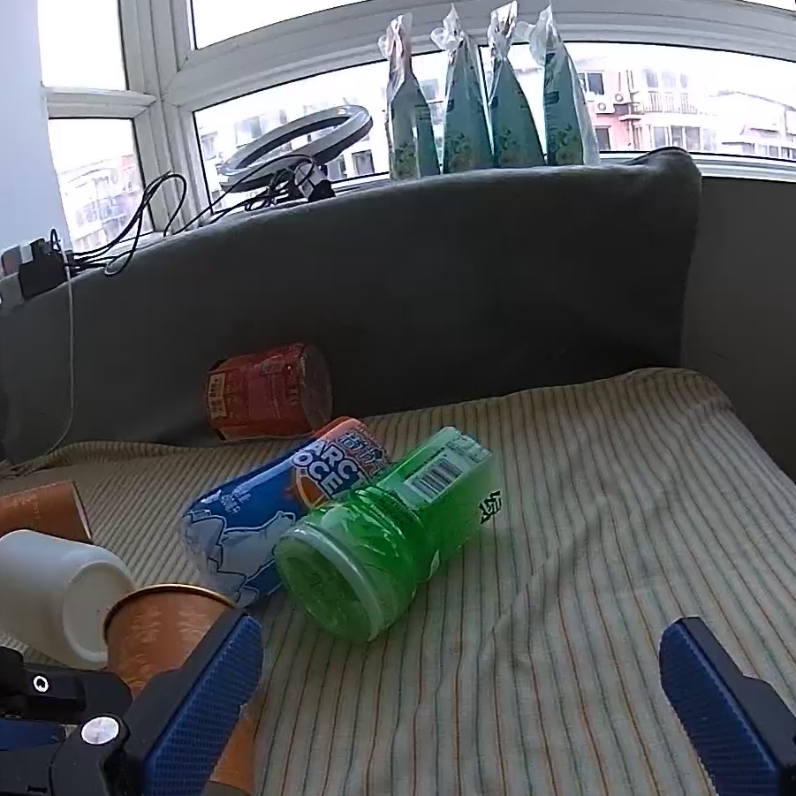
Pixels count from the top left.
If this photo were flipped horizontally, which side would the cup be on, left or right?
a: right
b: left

a

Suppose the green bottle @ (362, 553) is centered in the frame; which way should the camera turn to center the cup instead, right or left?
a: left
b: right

a

